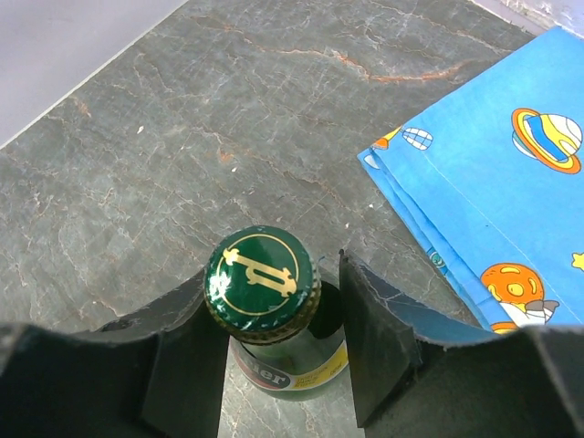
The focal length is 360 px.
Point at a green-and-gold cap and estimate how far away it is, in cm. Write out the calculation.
Pixel: (262, 282)
Edge pixels: (235, 233), (287, 336)
Apparent span = √((287 - 235)² + (336 - 233)²) = 115 px
Real span ≈ 3.1 cm
Distance = focal length × real span / apparent span = 360 × 3.1 / 115 = 9.7 cm
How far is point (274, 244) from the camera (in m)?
0.094
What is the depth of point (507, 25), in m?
0.300
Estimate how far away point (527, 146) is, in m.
0.248
